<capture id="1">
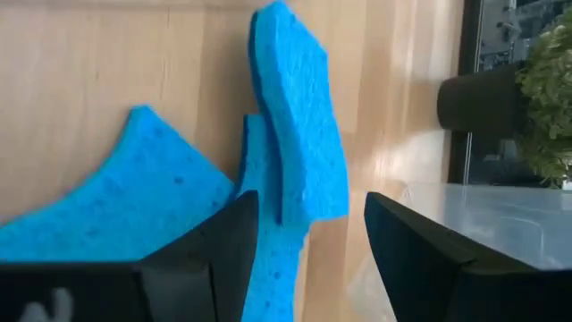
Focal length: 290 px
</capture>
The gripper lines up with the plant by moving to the right.
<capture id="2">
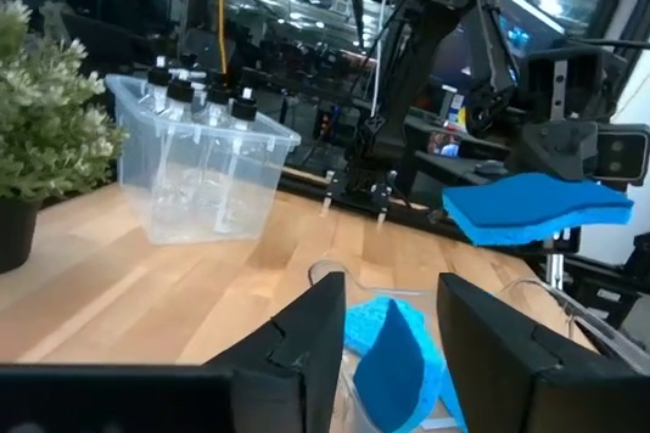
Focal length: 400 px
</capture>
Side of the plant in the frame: left.
